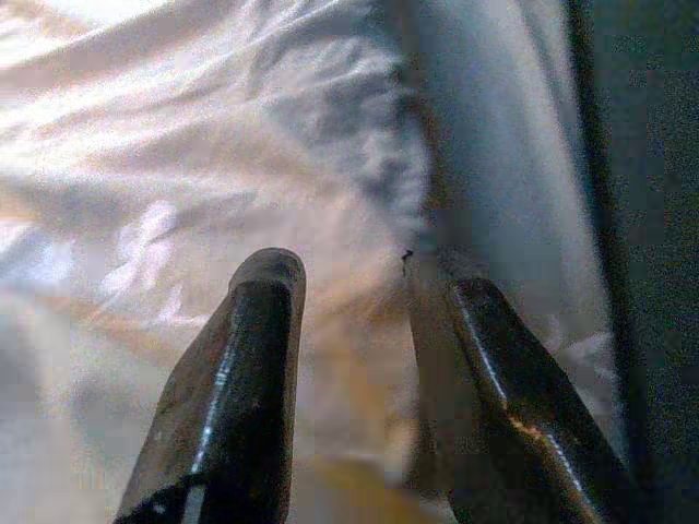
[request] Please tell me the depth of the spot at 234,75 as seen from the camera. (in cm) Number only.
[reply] 22.7
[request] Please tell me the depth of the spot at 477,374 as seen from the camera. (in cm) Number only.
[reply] 6.1
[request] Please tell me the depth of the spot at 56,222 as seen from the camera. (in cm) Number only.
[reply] 19.8
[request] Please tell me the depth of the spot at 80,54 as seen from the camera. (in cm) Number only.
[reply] 28.6
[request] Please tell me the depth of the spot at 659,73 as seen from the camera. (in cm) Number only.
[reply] 22.0
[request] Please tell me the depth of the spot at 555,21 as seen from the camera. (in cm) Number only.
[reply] 39.0
